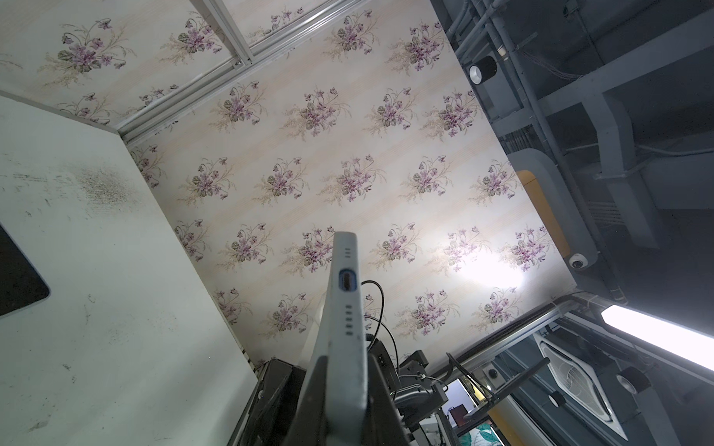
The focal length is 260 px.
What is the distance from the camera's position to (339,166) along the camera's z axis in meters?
0.786

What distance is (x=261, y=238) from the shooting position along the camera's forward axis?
30.55 inches

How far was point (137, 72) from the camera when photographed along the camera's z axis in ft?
1.900

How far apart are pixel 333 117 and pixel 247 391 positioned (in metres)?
0.722

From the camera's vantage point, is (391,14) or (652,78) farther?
(652,78)

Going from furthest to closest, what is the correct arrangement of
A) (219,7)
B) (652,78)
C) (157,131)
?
(652,78) → (157,131) → (219,7)

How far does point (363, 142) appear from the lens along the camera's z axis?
788mm

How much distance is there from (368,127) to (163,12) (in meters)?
0.523

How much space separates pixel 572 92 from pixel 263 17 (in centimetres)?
233.2

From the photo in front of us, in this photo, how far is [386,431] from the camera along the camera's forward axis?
62mm

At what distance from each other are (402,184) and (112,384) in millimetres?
736

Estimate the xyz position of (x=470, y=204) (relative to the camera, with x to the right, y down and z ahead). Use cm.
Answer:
(34.8, -5.5, 82.7)

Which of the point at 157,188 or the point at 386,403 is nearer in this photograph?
the point at 386,403

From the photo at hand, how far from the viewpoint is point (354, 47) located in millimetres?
765

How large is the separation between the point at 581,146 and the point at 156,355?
305.6 cm

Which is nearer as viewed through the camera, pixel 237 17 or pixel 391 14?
pixel 237 17

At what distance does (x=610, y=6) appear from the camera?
2084 millimetres

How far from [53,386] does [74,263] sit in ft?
0.564

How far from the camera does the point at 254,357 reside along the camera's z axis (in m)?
0.790

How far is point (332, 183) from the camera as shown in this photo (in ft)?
2.584

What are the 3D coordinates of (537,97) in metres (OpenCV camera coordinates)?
(1.573, -1.028, 2.345)

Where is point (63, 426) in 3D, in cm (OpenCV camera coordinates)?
(-34.8, 22.5, 29.7)

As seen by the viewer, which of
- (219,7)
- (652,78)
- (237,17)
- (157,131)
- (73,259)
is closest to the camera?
(73,259)
